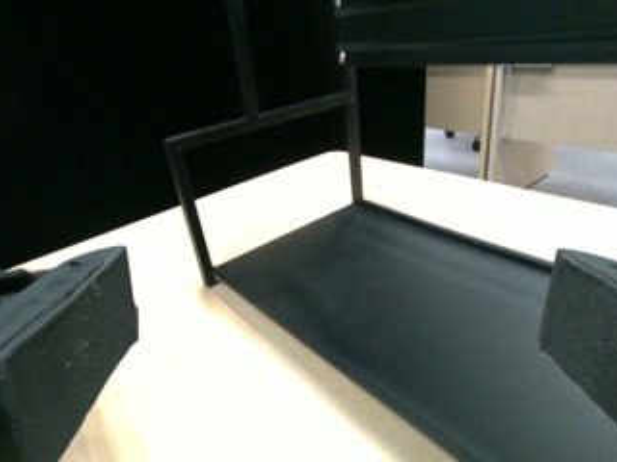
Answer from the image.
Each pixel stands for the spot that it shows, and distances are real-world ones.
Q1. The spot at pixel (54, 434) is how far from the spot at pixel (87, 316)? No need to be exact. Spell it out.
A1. two centimetres

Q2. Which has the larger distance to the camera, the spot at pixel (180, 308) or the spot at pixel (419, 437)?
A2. the spot at pixel (180, 308)

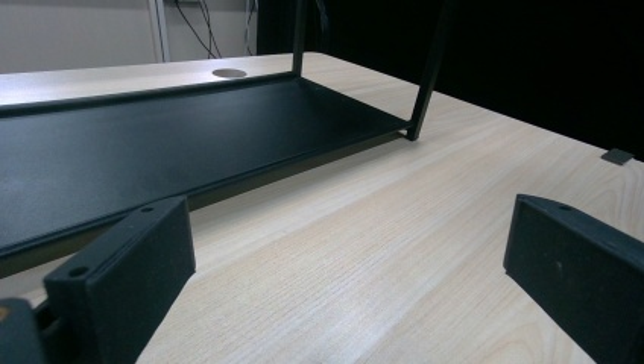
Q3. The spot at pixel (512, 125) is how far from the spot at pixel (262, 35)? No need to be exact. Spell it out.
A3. one hundred twenty-one centimetres

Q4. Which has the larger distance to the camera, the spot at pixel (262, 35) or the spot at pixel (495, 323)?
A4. the spot at pixel (262, 35)

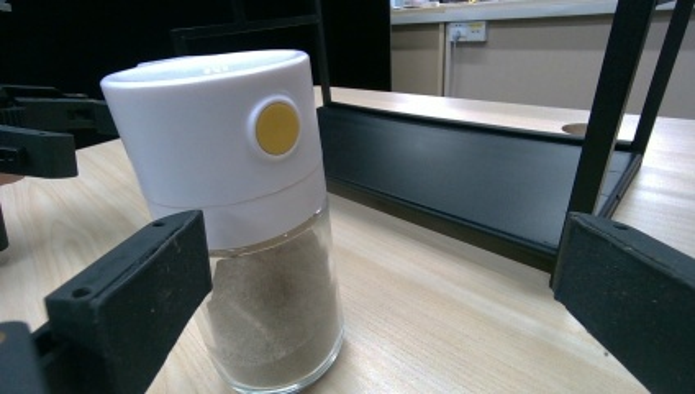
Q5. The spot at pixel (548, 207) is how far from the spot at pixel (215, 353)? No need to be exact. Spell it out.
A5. twenty-two centimetres

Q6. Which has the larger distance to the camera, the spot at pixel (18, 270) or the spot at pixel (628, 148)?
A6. the spot at pixel (628, 148)

